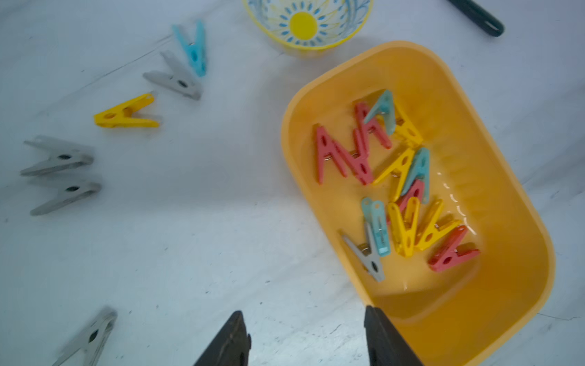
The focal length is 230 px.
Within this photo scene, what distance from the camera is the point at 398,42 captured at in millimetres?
193

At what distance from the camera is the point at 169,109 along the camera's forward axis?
0.24m

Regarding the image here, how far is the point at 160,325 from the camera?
21.8 cm

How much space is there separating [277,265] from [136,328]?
5.43 inches

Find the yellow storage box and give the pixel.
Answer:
[518, 179]

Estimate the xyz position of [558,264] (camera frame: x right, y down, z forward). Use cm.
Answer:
(29.8, 8.5, 24.9)

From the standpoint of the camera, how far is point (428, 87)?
0.691ft

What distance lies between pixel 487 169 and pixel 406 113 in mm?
89

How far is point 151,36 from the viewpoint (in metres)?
0.25

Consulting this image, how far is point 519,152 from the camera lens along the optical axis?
0.26 metres

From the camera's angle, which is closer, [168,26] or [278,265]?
[278,265]

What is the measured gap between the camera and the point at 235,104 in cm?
24.6

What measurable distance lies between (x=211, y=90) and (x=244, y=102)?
0.04 m

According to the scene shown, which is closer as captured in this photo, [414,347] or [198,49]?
[414,347]

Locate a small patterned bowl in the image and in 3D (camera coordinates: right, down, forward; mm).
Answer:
[306, 13], at (16, -175, 259)

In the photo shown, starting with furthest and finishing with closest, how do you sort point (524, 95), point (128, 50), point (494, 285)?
point (524, 95)
point (128, 50)
point (494, 285)

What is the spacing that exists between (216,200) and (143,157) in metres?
0.08

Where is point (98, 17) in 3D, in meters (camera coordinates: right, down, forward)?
(-0.199, -0.160, 0.247)

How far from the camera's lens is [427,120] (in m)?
0.23
